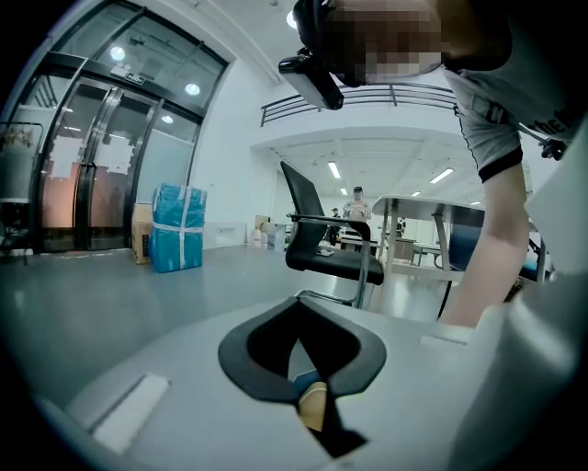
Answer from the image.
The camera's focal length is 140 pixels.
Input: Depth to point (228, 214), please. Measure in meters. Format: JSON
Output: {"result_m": 2.60}
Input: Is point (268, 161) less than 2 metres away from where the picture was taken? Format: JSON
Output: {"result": false}
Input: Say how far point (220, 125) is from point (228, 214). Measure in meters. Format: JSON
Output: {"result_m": 1.75}
